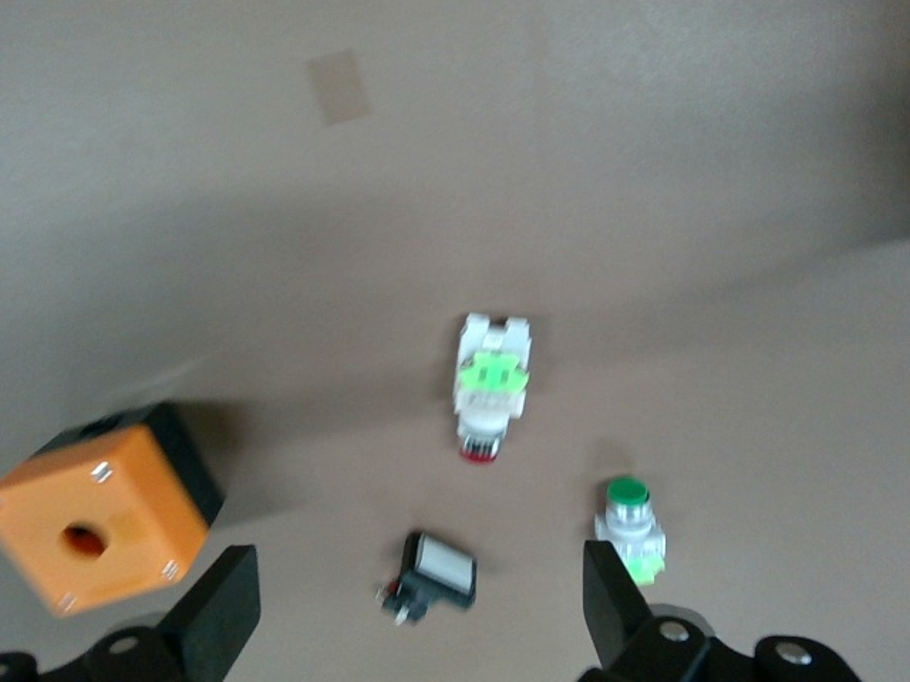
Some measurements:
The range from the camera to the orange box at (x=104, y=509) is 26.4 cm.
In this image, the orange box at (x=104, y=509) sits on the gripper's left.
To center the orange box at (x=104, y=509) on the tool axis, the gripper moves 16.1 cm to the left and 2.5 cm down.
